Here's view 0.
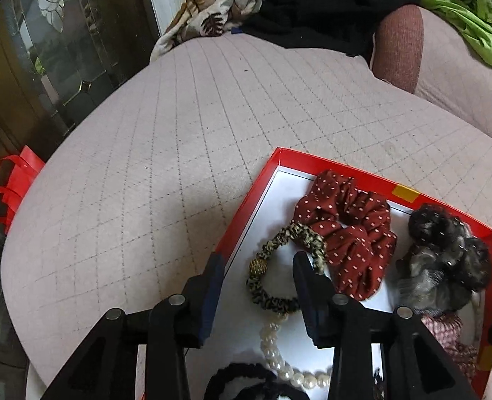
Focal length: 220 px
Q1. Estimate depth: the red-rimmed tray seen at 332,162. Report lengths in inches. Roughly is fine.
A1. 7 inches.

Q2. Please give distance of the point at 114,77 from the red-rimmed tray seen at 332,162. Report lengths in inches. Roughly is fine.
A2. 35 inches

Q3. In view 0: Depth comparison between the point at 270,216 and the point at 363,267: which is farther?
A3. The point at 270,216 is further.

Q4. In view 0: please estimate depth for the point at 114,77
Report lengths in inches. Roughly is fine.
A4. Roughly 26 inches from the viewpoint.

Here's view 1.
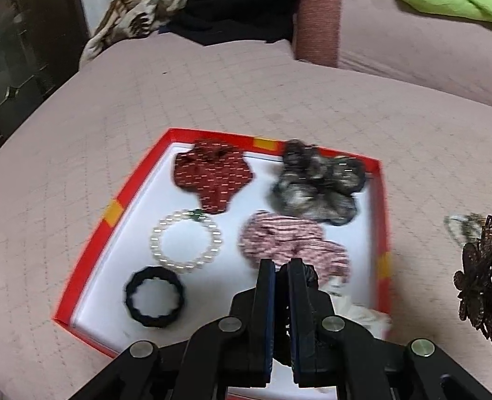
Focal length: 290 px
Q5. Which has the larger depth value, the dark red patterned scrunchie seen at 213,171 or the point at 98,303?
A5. The farther one is the dark red patterned scrunchie seen at 213,171.

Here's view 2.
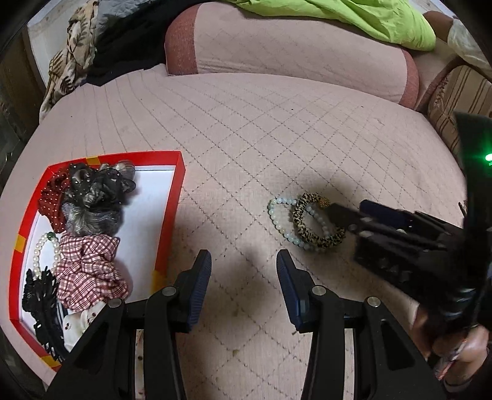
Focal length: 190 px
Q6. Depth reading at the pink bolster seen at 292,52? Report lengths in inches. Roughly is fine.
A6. Estimated at 13 inches.

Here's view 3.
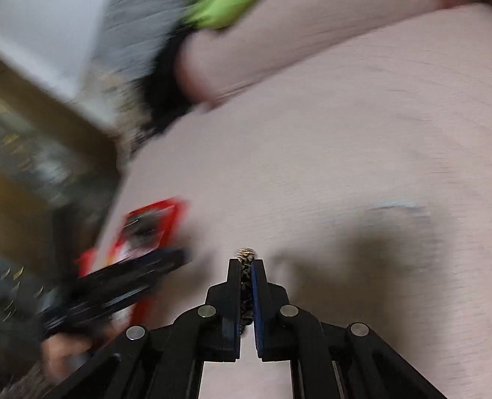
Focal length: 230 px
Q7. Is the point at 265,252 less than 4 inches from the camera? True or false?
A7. false

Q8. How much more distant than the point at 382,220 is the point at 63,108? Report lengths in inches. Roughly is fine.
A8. The point at 63,108 sits 33 inches further back.

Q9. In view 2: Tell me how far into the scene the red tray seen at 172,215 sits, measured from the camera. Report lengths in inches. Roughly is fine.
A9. Close to 7 inches.

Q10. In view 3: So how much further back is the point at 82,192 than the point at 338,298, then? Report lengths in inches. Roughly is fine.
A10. It's 37 inches farther away.

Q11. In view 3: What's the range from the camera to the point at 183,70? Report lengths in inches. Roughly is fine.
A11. The point at 183,70 sits about 24 inches away.

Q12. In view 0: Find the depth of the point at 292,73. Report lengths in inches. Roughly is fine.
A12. Estimated at 13 inches.

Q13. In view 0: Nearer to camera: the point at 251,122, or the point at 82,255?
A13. The point at 82,255 is the nearer one.

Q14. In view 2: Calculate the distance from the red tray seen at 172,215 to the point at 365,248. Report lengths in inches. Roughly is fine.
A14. Estimated: 6 inches.

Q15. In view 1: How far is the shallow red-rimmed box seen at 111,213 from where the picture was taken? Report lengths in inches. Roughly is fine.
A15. 11 inches from the camera.

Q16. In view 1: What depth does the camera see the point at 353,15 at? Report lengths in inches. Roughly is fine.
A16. The camera is 19 inches from the point at 353,15.

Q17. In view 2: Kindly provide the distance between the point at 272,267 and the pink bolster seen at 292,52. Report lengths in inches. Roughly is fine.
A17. Around 19 inches.

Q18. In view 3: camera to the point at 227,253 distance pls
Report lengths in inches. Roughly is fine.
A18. The depth is 11 inches.

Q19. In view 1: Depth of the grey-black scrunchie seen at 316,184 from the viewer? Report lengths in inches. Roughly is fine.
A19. 10 inches or so.

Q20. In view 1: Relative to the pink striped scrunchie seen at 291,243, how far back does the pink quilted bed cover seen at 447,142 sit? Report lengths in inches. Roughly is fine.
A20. Depth difference is 5 inches.

